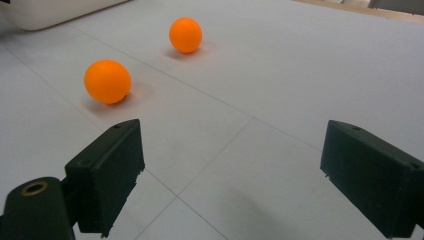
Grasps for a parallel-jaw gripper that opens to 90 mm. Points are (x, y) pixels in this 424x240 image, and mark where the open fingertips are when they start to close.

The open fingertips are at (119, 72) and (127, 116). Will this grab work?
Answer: Yes

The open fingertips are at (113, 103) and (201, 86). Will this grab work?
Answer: No

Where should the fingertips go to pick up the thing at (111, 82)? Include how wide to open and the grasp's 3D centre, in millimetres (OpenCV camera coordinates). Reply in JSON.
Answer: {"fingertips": [[69, 105], [154, 82]], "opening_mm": 79, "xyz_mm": [-93, -25, 207]}

